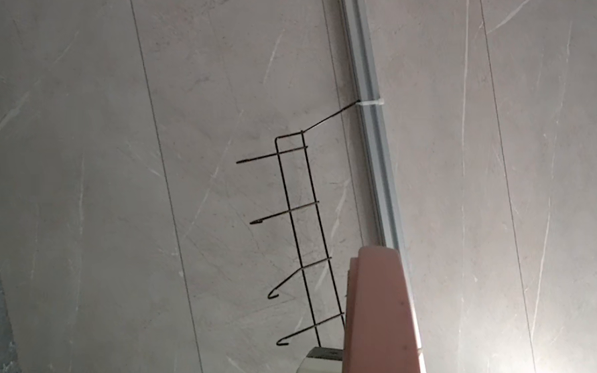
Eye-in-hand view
(1) need distance the spot at pixel [295, 301] to the spot at pixel [388, 365]
(Unit: centimeters) Leave out the unit.
Solution: 62
(2) does the spot at pixel [295, 301] sit further than 200 centimetres away from the lens
Write 1 for yes and 0 for no.
Solution: 0
(3) Please compute the straight-line distance between the spot at pixel [397, 333] and the spot at pixel [88, 124]. (Unit: centimeters) Leave out the unit.
Solution: 65
(4) How far is the spot at pixel [88, 124] from me, looking through this camera (centimeters)? Leave out the unit.
Solution: 65
(5) Distance between the spot at pixel [86, 148] and the spot at pixel [399, 302] please
(Unit: centimeters) Leave out the unit.
Solution: 64
(6) how far away is the spot at pixel [86, 148] from the camera in this shot
(Unit: centimeters) Leave out the unit.
Solution: 65
